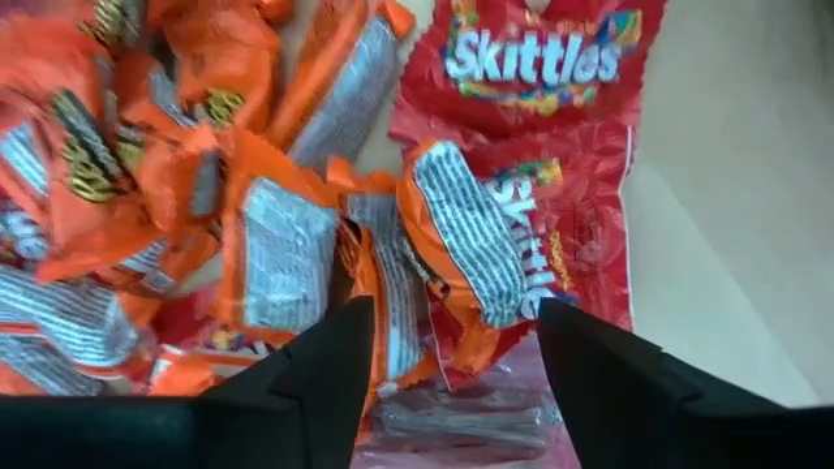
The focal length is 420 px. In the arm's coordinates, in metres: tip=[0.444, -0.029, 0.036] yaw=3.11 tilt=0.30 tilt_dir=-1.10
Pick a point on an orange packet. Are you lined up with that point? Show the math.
Orange packet: pixel (279, 213)
Going straight down, the gripper lands at: (462, 301)
Error right in the image ≈ -0.050 m
Error up in the image ≈ 0.024 m
Image right, in the arm's axes = (cos(yaw), sin(yaw)) = (cos(3.11), sin(3.11)) = (-1.000, 0.032)
Image up, in the arm's axes = (-sin(yaw), cos(yaw)) = (-0.032, -1.000)
Move = error right * image right + error up * image up = -0.050 * (-1.000, 0.032) + 0.024 * (-0.032, -1.000) = (0.049, -0.026) m
Target = tip + move = (0.444, -0.029) + (0.049, -0.026) = (0.493, -0.055) m
Distance to move = sqrt(0.049^2 + (-0.026)^2) = 0.055 m
Lined up (within 0.02 m)? 0.055 >= 0.02, so no
